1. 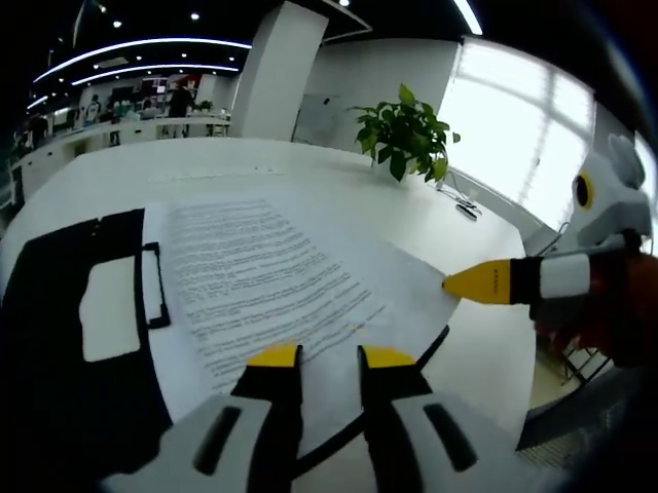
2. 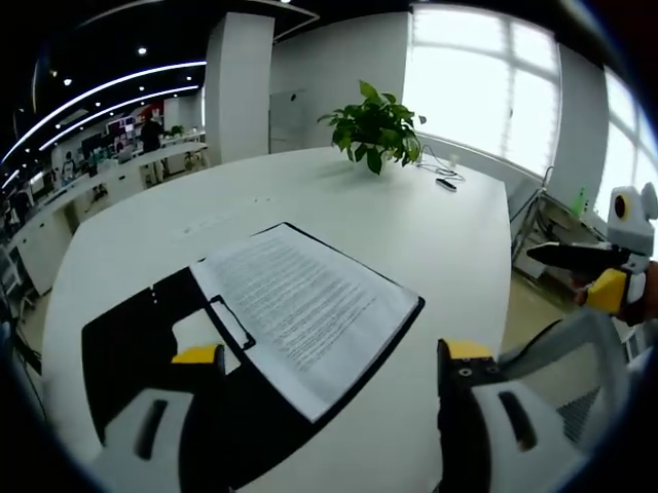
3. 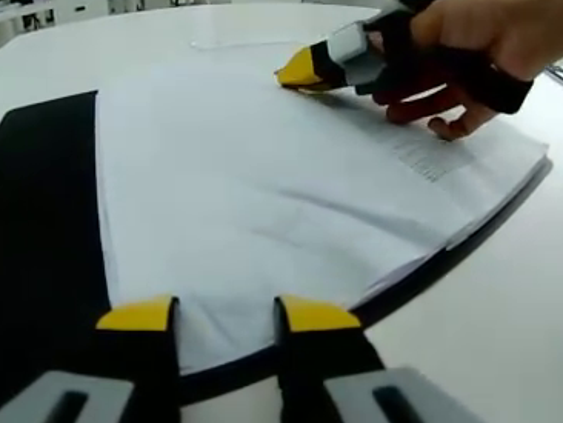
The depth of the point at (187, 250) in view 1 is 6.3 inches.
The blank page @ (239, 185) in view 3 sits 7.2 inches from the camera.
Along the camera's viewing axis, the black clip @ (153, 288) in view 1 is 4.6 inches out.
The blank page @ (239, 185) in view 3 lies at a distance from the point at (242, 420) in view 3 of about 4.9 inches.
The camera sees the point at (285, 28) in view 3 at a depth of 22.9 inches.
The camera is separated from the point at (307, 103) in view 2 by 108.0 inches.
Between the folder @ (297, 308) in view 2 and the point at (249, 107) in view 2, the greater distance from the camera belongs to the point at (249, 107) in view 2.
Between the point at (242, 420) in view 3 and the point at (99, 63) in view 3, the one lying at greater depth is the point at (99, 63) in view 3.
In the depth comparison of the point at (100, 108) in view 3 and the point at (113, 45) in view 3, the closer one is the point at (100, 108) in view 3.
